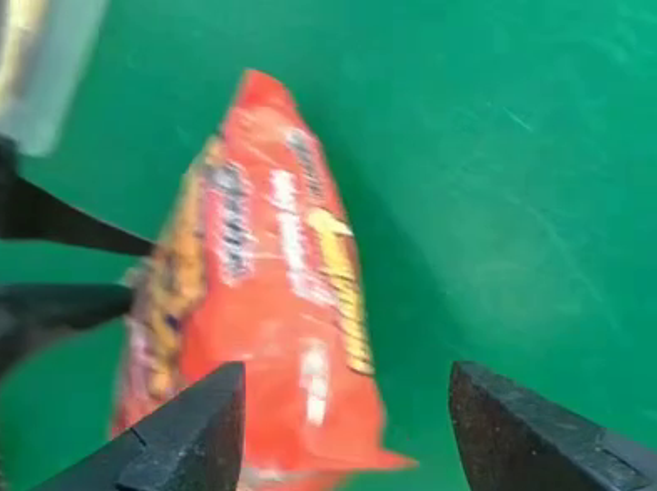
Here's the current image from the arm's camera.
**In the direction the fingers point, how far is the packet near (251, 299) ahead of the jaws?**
4.4 cm.

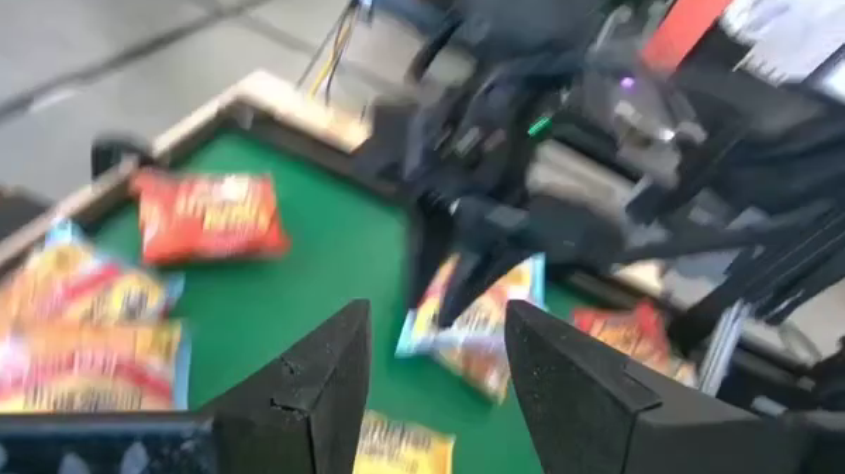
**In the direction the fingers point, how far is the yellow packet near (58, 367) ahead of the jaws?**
15.2 cm.

